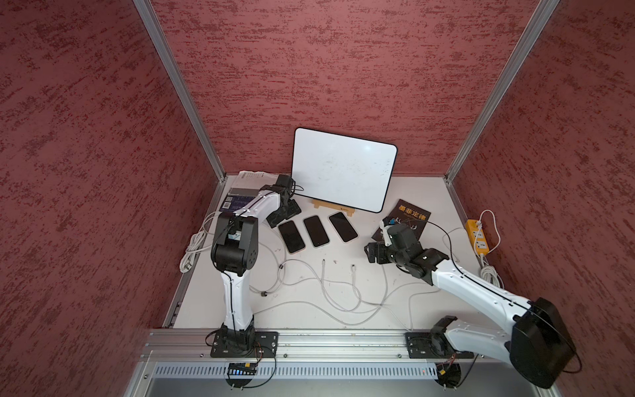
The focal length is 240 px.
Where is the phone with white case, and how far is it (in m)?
(318, 236), 0.995 m
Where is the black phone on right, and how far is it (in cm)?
(345, 230), 101.3 cm
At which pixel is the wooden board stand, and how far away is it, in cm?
(317, 203), 107.0 cm
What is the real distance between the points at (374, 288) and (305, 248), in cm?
30.6
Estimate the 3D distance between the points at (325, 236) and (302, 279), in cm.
20.3
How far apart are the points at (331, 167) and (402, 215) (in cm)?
38.1
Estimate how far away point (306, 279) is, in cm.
88.4
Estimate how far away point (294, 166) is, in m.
1.037
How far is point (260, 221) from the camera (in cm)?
63.1
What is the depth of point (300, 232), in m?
1.016
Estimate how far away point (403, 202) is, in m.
1.099
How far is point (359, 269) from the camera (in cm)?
91.2
